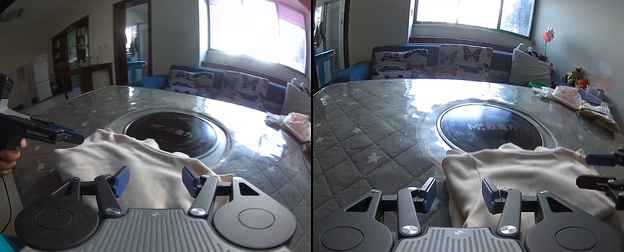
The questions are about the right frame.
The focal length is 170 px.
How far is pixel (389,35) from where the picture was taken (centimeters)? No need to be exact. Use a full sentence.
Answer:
Along the camera's viewing axis, pixel (389,35) is 163 centimeters out.
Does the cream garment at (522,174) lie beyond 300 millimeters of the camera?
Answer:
no
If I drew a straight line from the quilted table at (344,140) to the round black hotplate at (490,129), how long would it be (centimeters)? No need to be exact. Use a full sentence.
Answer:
Measured in 3D, the distance from the quilted table at (344,140) to the round black hotplate at (490,129) is 29 centimeters.
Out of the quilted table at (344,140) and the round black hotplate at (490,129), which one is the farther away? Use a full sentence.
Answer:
Seen from the camera, of the quilted table at (344,140) and the round black hotplate at (490,129) the further one is the round black hotplate.
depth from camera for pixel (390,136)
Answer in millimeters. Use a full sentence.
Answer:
Pixel (390,136) lies at roughly 278 millimeters from the camera.
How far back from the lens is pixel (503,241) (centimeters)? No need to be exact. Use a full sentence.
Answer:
Seen from the camera, pixel (503,241) lies at a depth of 5 centimeters.
